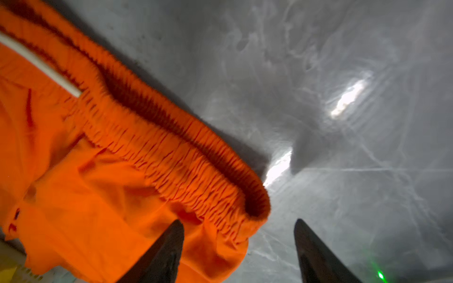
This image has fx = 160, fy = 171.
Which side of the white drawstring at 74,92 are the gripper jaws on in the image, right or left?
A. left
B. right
B
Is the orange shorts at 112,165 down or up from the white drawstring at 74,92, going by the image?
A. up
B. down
B
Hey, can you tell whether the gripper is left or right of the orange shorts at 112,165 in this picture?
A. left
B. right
B
